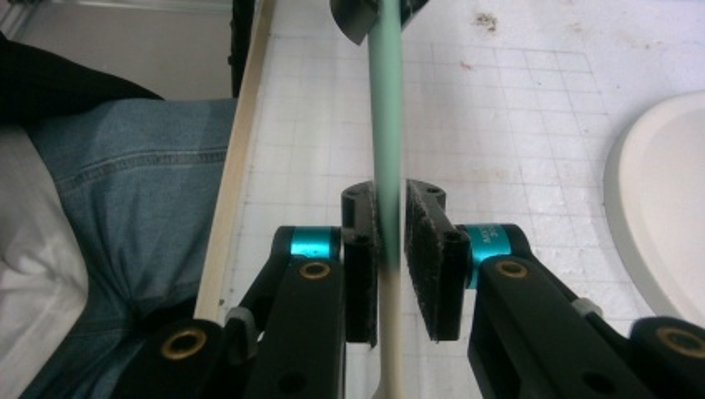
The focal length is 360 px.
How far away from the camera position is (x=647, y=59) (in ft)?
0.904

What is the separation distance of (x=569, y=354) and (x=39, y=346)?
0.297 metres

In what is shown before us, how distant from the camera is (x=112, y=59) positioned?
1.111 m

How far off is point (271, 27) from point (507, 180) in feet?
0.665

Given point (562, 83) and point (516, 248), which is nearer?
point (516, 248)

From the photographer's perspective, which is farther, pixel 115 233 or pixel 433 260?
pixel 115 233

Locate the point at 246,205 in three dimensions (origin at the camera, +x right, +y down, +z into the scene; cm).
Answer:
(-6.0, 0.4, 20.5)

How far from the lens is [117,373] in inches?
10.37

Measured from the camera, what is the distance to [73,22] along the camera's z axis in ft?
3.867

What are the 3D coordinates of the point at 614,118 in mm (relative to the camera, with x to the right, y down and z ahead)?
(180, -55, 246)

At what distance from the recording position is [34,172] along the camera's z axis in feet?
0.886

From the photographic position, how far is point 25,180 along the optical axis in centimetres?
26.3

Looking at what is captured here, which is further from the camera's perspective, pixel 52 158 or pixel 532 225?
pixel 52 158

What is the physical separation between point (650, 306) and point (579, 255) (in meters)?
0.041

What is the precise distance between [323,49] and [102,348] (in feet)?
0.923

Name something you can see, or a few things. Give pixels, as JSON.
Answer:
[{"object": "handle", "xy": [383, 125]}]

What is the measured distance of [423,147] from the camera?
0.228m

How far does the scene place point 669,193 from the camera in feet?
0.688
